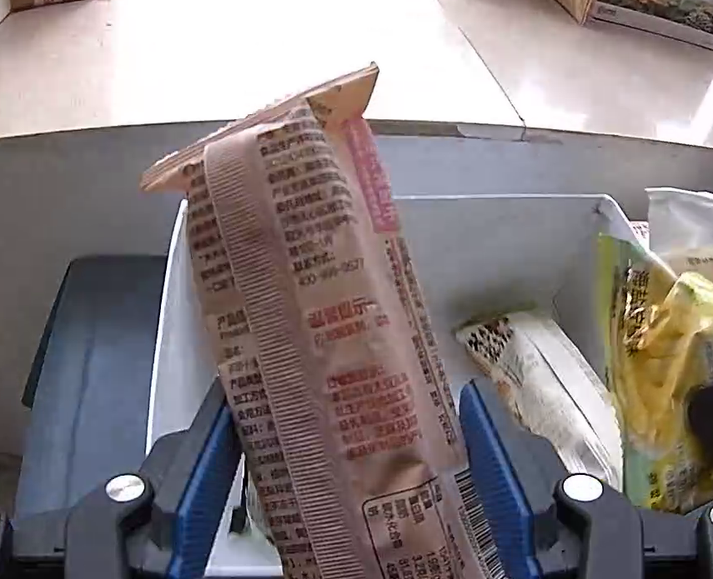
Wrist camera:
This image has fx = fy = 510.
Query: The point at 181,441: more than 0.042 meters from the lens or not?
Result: Yes.
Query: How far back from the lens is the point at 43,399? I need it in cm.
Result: 32.1 centimeters.
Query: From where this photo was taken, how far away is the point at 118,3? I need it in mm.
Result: 481 millimeters.
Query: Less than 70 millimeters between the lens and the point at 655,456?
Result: No.
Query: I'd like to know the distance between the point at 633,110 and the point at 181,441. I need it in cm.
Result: 47.1 centimeters.
